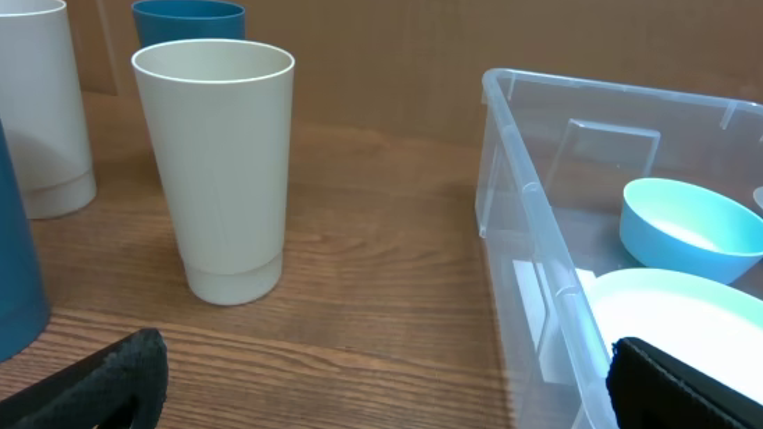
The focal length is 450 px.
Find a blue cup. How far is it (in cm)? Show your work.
Location: (171, 22)
Endpoints: (135, 23), (244, 15)
Span in pixels = sqrt((244 - 135)**2 + (23 - 15)**2) = 109 px
Actual span ~ 8.5 cm
Depth = focal length * actual span / span in pixels = 450 * 8.5 / 109 = 35.1 cm
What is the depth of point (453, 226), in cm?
43.8
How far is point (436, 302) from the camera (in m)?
0.35
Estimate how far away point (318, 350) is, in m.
0.30
